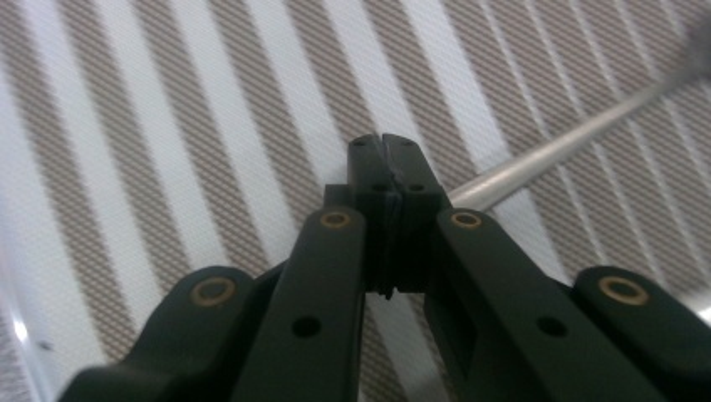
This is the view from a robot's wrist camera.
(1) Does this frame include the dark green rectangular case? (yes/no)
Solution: No
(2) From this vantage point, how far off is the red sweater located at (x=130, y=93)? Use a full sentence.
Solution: I can't see the red sweater here.
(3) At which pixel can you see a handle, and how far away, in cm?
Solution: (x=555, y=151), 10.8 cm
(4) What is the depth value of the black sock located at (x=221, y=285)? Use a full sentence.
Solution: I can't spot any black sock.
